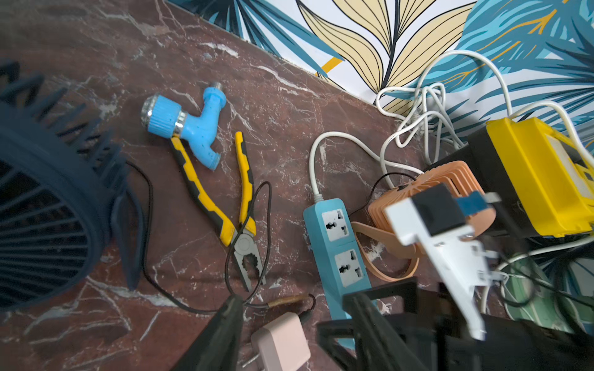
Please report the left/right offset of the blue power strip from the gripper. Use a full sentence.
Taken left-right from the claw, the blue power strip is located 2.2 in right.
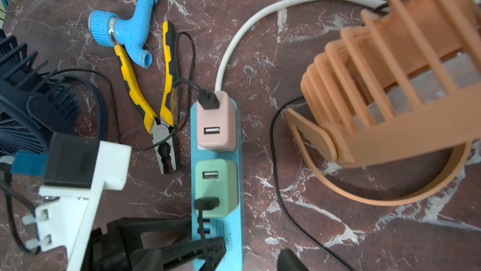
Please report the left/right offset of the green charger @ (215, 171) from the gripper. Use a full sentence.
Taken left-right from the claw, the green charger is located 0.2 in left.
